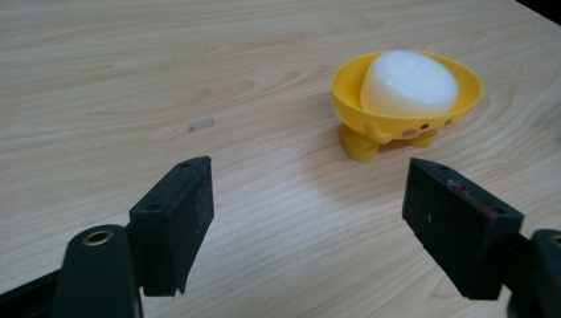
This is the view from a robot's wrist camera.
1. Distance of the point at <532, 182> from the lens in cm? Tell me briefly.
About 24.3 cm.
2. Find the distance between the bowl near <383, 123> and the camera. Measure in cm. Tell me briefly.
Roughly 19.1 cm from the viewpoint.
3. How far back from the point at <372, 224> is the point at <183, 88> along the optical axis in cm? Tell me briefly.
5.7 cm.
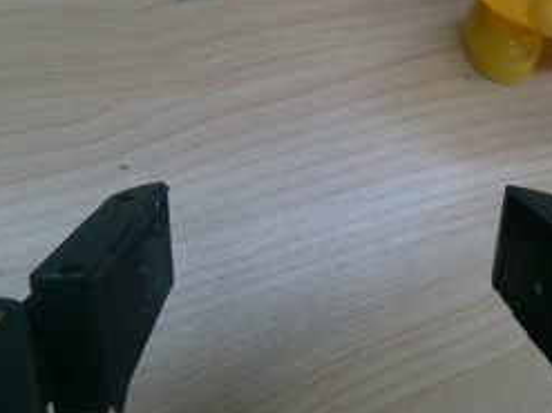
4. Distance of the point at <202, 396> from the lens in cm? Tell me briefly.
About 12.8 cm.
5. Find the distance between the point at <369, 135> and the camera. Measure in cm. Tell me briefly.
Roughly 17.7 cm from the viewpoint.
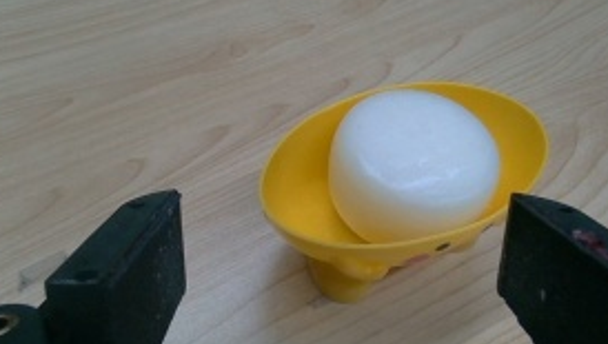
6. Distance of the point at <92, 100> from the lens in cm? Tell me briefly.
About 27.5 cm.
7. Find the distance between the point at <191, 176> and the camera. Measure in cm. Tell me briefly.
Roughly 24.6 cm from the viewpoint.
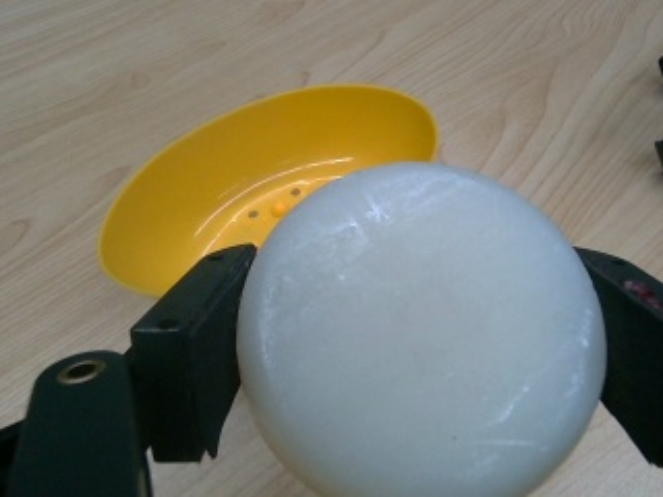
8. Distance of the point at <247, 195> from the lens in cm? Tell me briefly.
About 19.0 cm.
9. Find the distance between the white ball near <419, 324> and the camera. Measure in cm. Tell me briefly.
Roughly 7.0 cm from the viewpoint.
